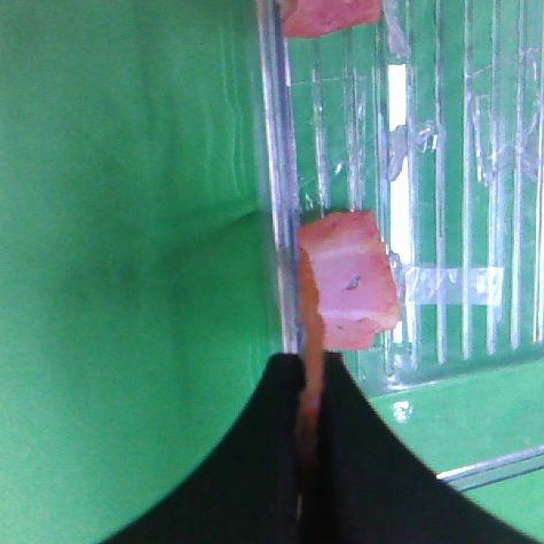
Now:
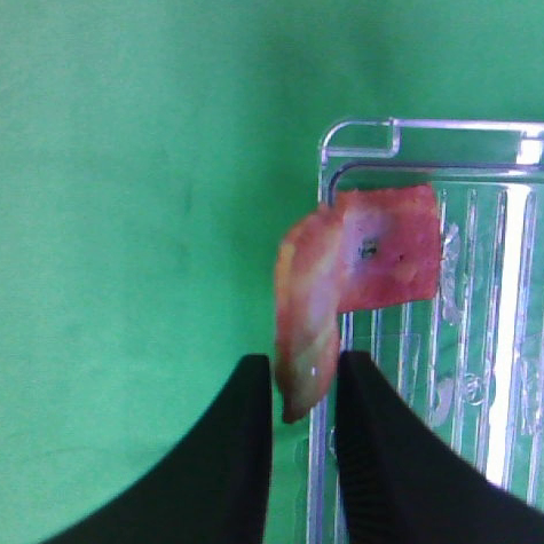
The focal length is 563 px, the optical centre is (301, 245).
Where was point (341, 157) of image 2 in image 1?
out of view
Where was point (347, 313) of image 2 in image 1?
[283, 49]
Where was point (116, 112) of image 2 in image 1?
out of view
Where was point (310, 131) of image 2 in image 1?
out of view
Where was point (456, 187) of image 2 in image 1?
out of view
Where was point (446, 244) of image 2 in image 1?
out of view
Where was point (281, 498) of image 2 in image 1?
[232, 286]
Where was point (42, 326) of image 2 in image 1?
out of view
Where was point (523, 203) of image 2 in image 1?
out of view
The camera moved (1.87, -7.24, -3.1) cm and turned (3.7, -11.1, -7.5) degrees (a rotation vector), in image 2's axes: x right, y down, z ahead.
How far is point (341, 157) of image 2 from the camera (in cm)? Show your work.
In image 1: out of view, so can't triangulate
Depth ≈ 20.1 cm
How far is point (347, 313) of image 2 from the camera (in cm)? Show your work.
In image 1: (283, 49)
Lens distortion: small
Without the rotation = (283, 49) rotated by (-3.7, 11.1, 7.5) degrees = (415, 92)
Shift in y = 92 - 313 = -221 px
Pixels from centre = 92 - 245 = -153 px
Depth = (focal length * move down - pixels from centre * move ahead) / shift = (563 * (-7.24) - (-153) * (-3.1)) / (-221) = (-4076.12 - 474.3) / (-221) = -4550.42 / (-221) = 20.6 cm
